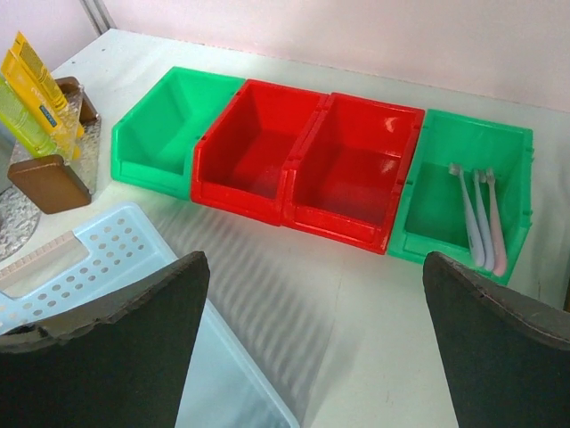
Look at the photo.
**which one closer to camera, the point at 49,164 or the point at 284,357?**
the point at 284,357

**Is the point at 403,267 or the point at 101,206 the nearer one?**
That's the point at 403,267.

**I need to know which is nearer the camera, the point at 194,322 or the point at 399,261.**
The point at 194,322 is nearer.

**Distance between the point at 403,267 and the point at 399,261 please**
Roughly 0.8 cm in a straight line.

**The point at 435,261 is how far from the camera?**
I'd say 13.1 cm.

